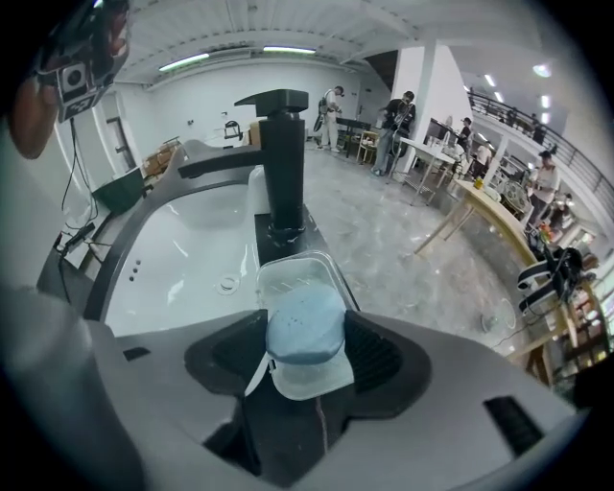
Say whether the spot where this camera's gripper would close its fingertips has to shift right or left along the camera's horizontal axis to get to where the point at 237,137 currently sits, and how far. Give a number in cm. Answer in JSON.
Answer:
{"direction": "left", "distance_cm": 124.7}

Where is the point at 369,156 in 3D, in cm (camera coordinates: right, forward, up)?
(133.6, 273.9, 186.3)

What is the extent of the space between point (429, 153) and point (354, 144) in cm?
225.1

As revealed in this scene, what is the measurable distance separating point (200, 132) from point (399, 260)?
556.0cm

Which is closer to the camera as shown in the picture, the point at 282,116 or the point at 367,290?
the point at 282,116

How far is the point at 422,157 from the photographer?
4.928ft

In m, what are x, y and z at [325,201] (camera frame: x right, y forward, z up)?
(0.203, 1.688, 0.481)

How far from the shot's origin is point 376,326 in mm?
76

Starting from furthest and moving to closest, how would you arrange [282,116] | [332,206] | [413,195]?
[413,195], [332,206], [282,116]

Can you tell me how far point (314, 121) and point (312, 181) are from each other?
12.053ft

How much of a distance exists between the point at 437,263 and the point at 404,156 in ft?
6.240

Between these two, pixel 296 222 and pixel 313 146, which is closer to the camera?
pixel 296 222

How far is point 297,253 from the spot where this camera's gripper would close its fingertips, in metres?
0.088

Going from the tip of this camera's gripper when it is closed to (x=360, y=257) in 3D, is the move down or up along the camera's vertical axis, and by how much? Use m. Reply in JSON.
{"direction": "down", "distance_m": 0.079}

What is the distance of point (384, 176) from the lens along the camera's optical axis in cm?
244.2

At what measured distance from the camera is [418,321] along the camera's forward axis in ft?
2.546

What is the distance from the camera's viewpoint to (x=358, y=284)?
0.980 metres

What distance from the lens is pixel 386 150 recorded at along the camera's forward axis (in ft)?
6.770

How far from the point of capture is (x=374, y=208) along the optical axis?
5.434ft

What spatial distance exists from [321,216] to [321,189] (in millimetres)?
602

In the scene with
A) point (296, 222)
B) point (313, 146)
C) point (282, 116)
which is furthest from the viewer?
point (313, 146)

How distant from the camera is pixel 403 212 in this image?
1.662 m

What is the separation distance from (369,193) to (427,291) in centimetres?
148.3

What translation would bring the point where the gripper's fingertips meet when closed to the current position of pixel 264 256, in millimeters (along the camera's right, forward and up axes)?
(-51, 75, 34)

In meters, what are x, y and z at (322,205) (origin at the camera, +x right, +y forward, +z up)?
(0.162, 1.635, 0.419)

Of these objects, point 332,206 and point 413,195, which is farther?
point 413,195

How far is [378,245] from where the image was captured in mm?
1255
